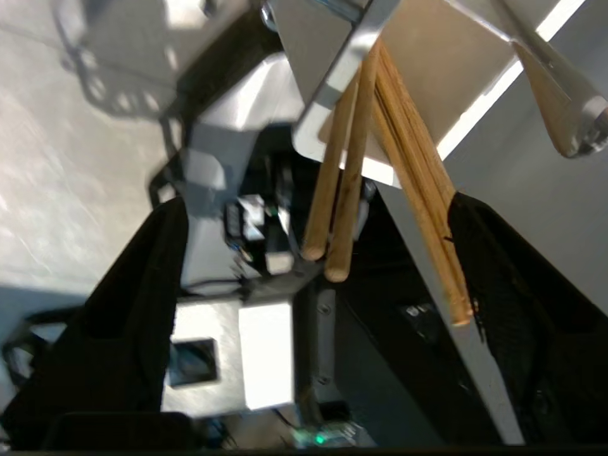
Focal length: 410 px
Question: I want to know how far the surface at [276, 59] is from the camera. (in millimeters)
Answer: 477 mm

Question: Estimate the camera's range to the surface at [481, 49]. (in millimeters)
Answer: 179 mm

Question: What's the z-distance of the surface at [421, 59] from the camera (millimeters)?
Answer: 197 mm

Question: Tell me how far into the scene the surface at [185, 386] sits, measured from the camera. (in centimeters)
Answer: 42.7 cm

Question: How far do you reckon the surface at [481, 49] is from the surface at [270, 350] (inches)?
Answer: 13.4 in

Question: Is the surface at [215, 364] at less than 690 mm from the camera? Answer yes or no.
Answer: yes

